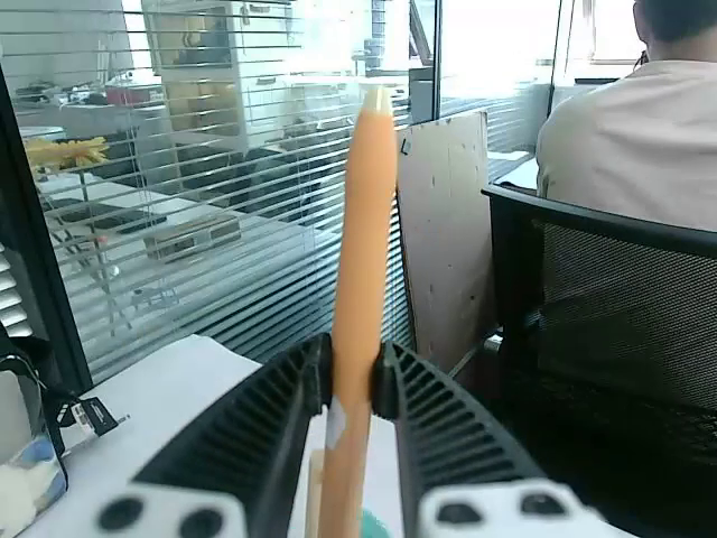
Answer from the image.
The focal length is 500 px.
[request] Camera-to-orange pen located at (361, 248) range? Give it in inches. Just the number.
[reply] 5.0
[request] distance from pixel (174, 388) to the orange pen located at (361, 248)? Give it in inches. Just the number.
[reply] 23.4
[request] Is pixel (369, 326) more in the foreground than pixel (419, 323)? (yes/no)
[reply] yes
